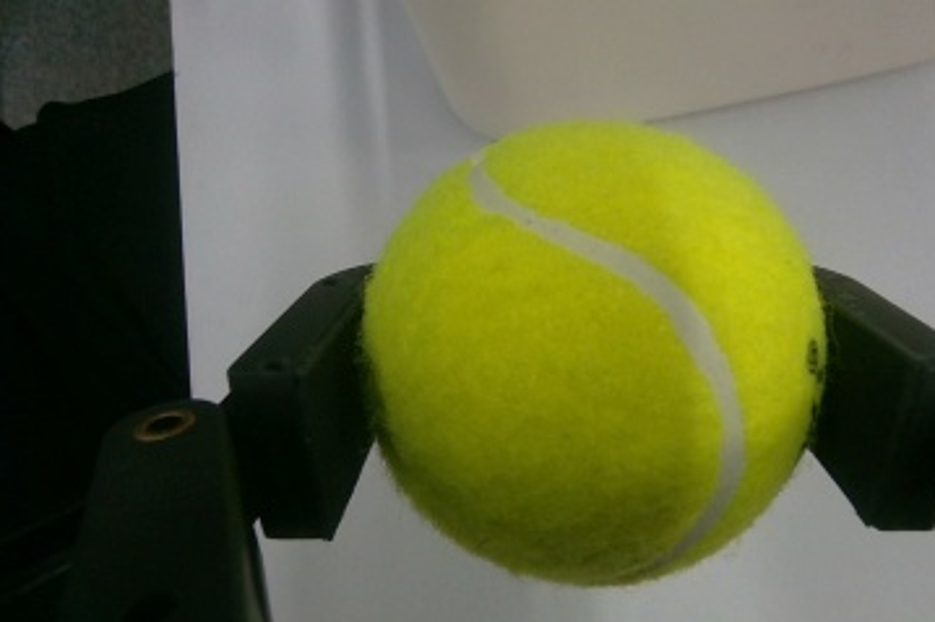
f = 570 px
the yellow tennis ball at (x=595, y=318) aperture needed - 63mm
